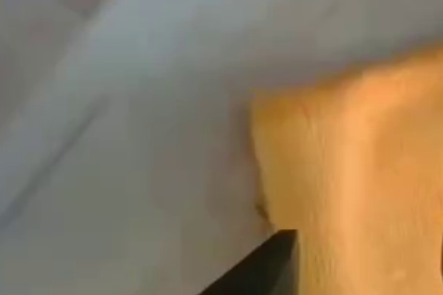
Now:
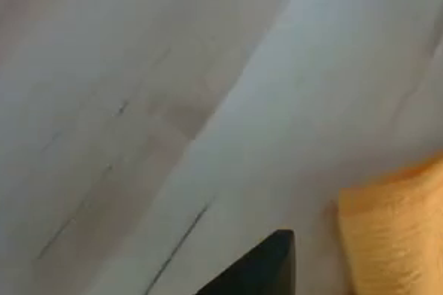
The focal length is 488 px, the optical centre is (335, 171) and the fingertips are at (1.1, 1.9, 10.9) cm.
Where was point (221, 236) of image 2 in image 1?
[117, 135]
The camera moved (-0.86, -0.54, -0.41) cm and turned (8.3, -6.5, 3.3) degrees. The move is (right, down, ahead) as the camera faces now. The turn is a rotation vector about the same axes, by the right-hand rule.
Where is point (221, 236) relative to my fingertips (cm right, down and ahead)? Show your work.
Same point in image 1: (117, 135)
Lens distortion: small
Without the rotation = (117, 135) rotated by (-8.3, 6.5, -3.3) degrees = (181, 216)
Shift in x = 181 - 221 = -40 px
Pixels from centre = 181 - 335 = -154 px
Depth = (focal length · move right - pixels from centre · move ahead) / shift = (488 · (-0.86) - (-154) · (-0.41)) / (-40) = (-419.68 - 63.14) / (-40) = -482.82 / (-40) = 12.1 cm
Right of the camera = (x - centre x) · depth / focal length = (221 - 335) · 12.1 / 488 = -2.8 cm
Down from the camera = (y - centre y) · depth / focal length = (236 - 171) · 12.1 / 488 = 1.6 cm
From the fingertips = (right, down, depth) - fingertips = (-2.8, 1.6, 12.1) - (1.1, 1.9, 10.9) = (-3.9, -0.3, 1.2) cm
Between the fingers? maybe
